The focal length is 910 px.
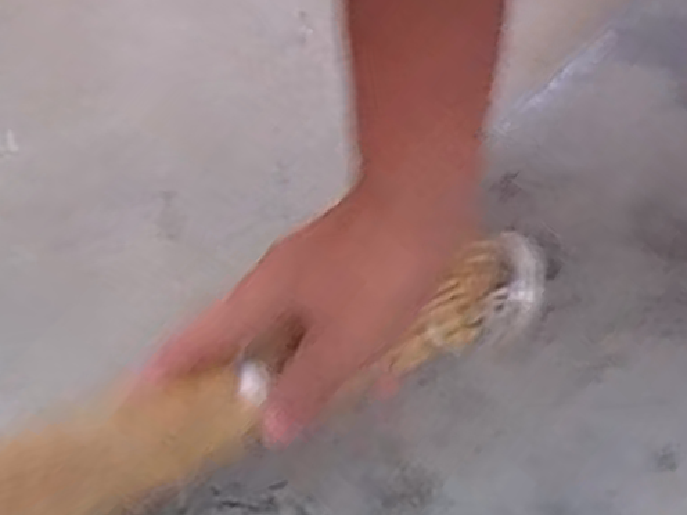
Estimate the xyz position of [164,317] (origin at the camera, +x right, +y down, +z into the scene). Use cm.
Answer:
(-11.4, 4.0, 66.6)

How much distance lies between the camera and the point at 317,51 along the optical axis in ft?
2.258

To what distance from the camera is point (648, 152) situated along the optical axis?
18.54 inches

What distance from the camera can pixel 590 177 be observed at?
47.2cm

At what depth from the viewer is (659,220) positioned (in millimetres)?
459

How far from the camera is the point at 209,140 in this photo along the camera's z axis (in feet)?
2.254

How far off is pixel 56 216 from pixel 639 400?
0.428m

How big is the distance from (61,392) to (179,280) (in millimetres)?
100

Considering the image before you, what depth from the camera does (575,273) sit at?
45.9 centimetres

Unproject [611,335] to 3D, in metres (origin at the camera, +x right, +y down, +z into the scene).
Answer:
(0.136, 0.040, 0.450)

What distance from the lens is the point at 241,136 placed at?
683mm

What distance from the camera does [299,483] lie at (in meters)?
0.465

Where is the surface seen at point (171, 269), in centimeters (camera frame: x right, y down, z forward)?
(-11.1, 0.8, 67.0)

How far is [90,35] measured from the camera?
0.718 m
